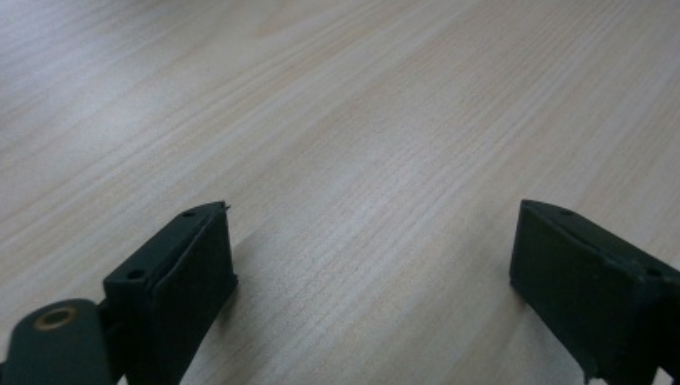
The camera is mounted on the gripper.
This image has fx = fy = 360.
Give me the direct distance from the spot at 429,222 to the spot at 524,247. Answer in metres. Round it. approx. 0.03 m
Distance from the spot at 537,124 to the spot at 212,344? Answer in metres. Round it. approx. 0.13 m
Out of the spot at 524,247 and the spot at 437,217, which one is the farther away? the spot at 437,217
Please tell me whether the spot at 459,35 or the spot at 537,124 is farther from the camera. the spot at 459,35
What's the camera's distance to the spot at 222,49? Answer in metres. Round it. approx. 0.15 m
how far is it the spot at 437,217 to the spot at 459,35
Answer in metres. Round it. approx. 0.09 m
